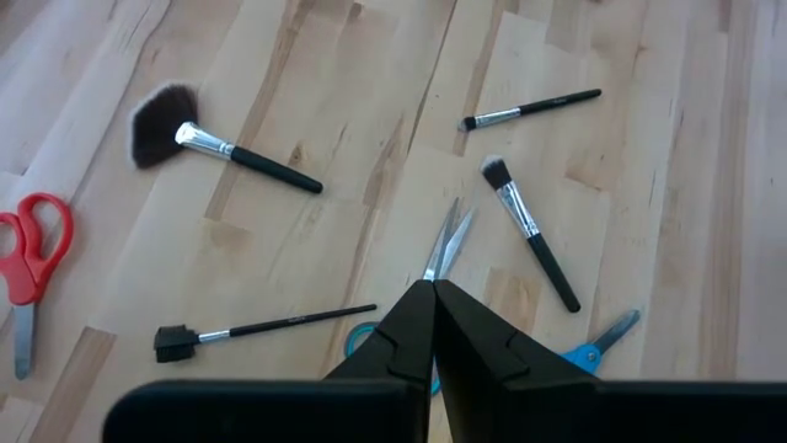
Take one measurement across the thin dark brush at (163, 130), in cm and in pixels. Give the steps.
Real span: about 5.8 cm
Edges: (163, 87), (163, 161)
Apparent span = 161 - 87 = 74 px
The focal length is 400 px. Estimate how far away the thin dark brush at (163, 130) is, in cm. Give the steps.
Distance from the camera = focal length * real span / apparent span = 400 * 5.8 / 74 = 31.4 cm
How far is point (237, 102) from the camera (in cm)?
31.8
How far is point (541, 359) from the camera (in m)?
0.06
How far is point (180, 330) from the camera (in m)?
0.28
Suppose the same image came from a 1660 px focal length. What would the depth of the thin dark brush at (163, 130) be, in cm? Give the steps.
Distance from the camera = focal length * real span / apparent span = 1660 * 5.8 / 74 = 130.1 cm
